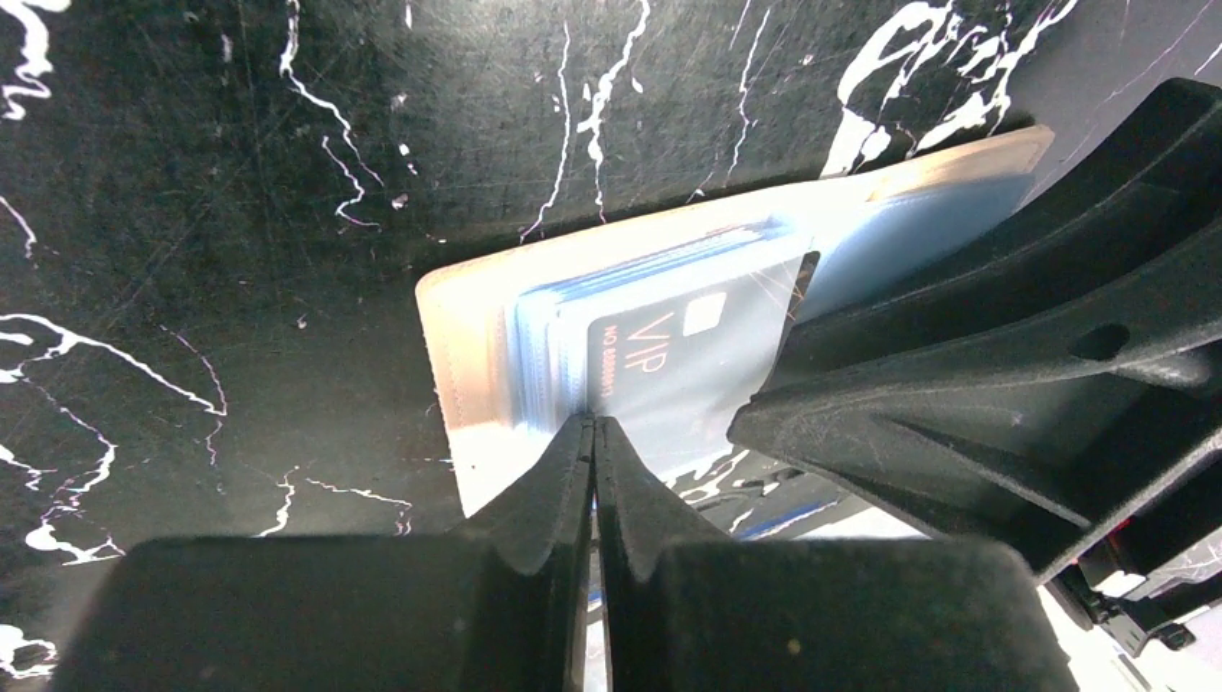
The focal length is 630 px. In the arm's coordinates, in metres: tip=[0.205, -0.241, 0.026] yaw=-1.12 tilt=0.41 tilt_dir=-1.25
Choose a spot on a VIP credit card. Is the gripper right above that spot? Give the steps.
VIP credit card: at (656, 361)
Spot straight below the gripper: (567, 381)
Error right in the picture ≈ 0.017 m
Error up in the picture ≈ 0.015 m
Picture right, in the arm's axes = (cos(yaw), sin(yaw)) = (cos(-1.12), sin(-1.12)) = (0.436, -0.900)
Picture up, in the arm's axes = (-sin(yaw), cos(yaw)) = (0.900, 0.436)
Move = error right × picture right + error up × picture up = 0.017 × (0.436, -0.900) + 0.015 × (0.900, 0.436) = (0.021, -0.009) m
Goal = tip + move = (0.205, -0.241) + (0.021, -0.009) = (0.226, -0.250) m
Length of the move = √(0.021² + (-0.009)²) = 0.023 m
Lined up (within 0.02 m)? 0.023 ≥ 0.02, so no
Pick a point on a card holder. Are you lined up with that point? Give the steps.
Card holder: at (466, 346)
Spot straight below the gripper: (567, 381)
Error right in the picture ≈ -0.022 m
Error up in the picture ≈ 0.030 m
Picture right, in the arm's axes = (cos(yaw), sin(yaw)) = (cos(-1.12), sin(-1.12)) = (0.436, -0.900)
Picture up, in the arm's axes = (-sin(yaw), cos(yaw)) = (0.900, 0.436)
Move = error right × picture right + error up × picture up = -0.022 × (0.436, -0.900) + 0.030 × (0.900, 0.436) = (0.017, 0.033) m
Goal = tip + move = (0.205, -0.241) + (0.017, 0.033) = (0.222, -0.208) m
Length of the move = √(0.017² + 0.033²) = 0.037 m
Lined up (within 0.02 m)? 0.037 ≥ 0.02, so no
